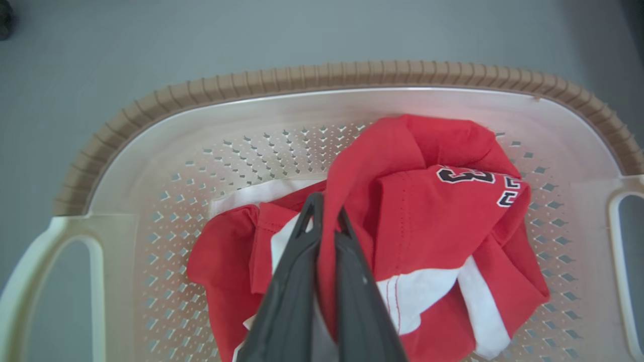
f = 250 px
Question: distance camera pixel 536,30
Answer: around 30.0 cm

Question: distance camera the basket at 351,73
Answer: around 13.0 cm

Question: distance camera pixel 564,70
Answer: around 30.0 cm

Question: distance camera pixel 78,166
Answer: around 11.2 cm

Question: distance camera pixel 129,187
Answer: around 14.3 cm

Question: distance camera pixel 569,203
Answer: around 15.0 cm

